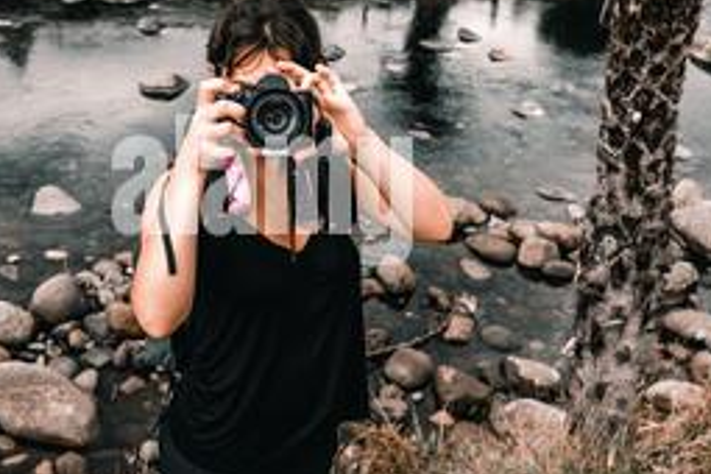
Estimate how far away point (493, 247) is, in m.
6.070
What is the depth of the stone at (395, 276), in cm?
575.4
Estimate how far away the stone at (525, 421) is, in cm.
463.3
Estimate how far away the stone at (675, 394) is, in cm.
462.9
